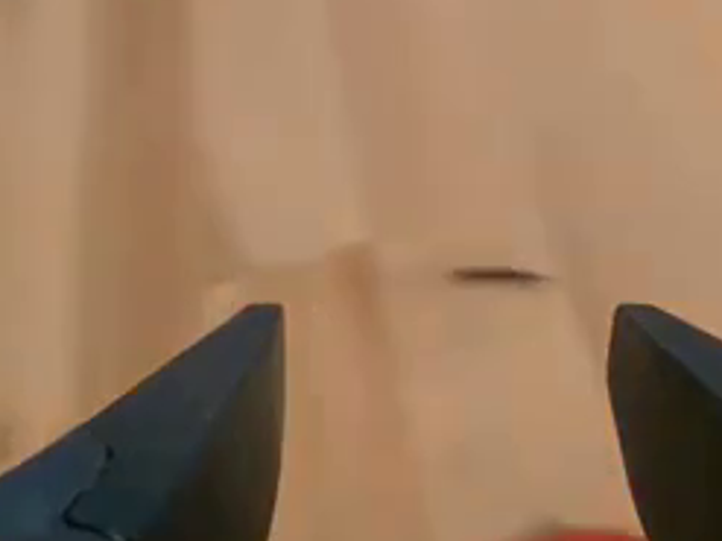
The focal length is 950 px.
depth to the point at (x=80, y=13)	33.2 cm
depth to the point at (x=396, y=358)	22.3 cm
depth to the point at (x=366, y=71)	27.6 cm
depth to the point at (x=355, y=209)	25.0 cm
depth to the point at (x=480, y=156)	24.7 cm
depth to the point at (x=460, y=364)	21.7 cm
